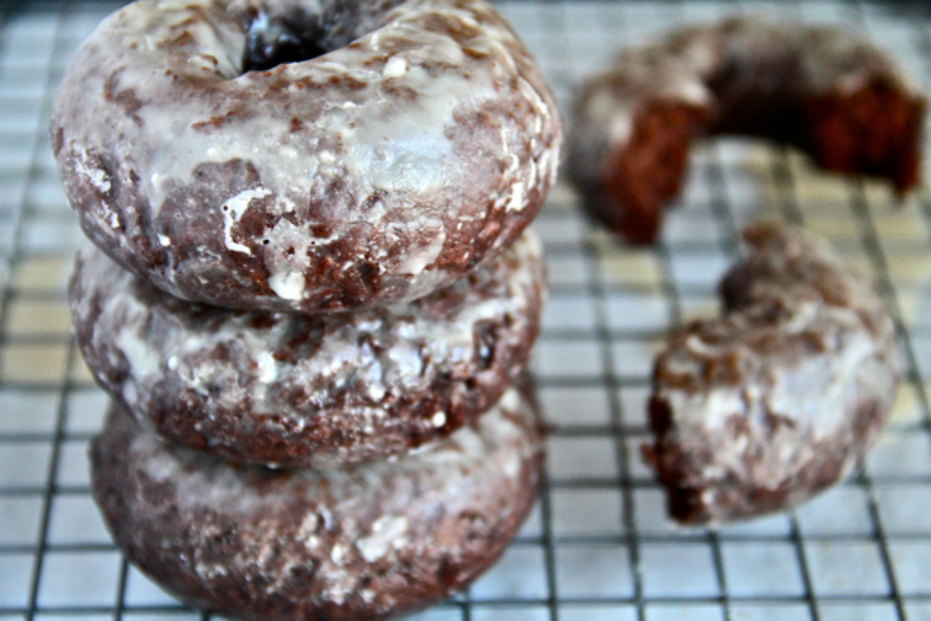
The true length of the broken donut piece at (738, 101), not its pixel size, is 3.4 in.
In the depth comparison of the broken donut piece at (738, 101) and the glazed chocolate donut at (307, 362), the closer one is the glazed chocolate donut.
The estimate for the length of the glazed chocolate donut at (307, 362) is 2.8 in.
